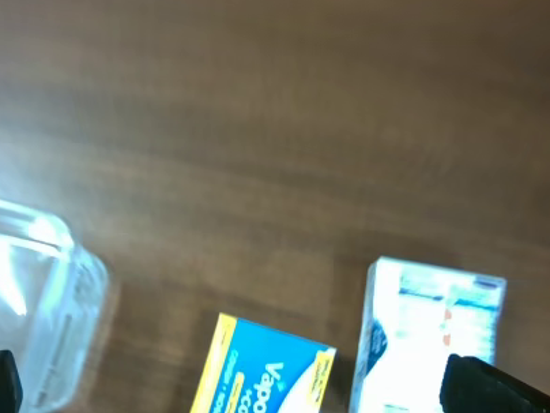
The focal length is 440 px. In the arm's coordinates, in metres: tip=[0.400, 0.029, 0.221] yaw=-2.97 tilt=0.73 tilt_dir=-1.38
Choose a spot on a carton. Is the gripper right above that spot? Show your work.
Carton: pixel (253, 398)
Where the gripper would land: (246, 358)
Error right in the image ≈ 0.005 m
Error up in the image ≈ -0.024 m
Image right, in the arm's axes = (cos(yaw), sin(yaw)) = (cos(-2.97), sin(-2.97)) = (-0.985, -0.171)
Image up, in the arm's axes = (-sin(yaw), cos(yaw)) = (0.171, -0.985)
Move = error right · image right + error up · image up = 0.005 · (-0.985, -0.171) + (-0.024) · (0.171, -0.985) = (-0.009, 0.023) m
Target = tip + move = (0.400, 0.029) + (-0.009, 0.023) = (0.391, 0.052) m
Length of the move = √((-0.009)² + 0.023²) = 0.025 m
Lined up (within 0.02 m)? 0.025 ≥ 0.02, so no
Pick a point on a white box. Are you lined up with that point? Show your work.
White box: pixel (424, 344)
Where the gripper would land: (246, 358)
Error right in the image ≈ 0.109 m
Error up in the image ≈ 0.009 m
Image right, in the arm's axes = (cos(yaw), sin(yaw)) = (cos(-2.97), sin(-2.97)) = (-0.985, -0.171)
Image up, in the arm's axes = (-sin(yaw), cos(yaw)) = (0.171, -0.985)
Move = error right · image right + error up · image up = 0.109 · (-0.985, -0.171) + 0.009 · (0.171, -0.985) = (-0.106, -0.028) m
Target = tip + move = (0.400, 0.029) + (-0.106, -0.028) = (0.294, 0.001) m
Length of the move = √((-0.106)² + (-0.028)²) = 0.110 m
Lined up (within 0.02 m)? 0.110 ≥ 0.02, so no
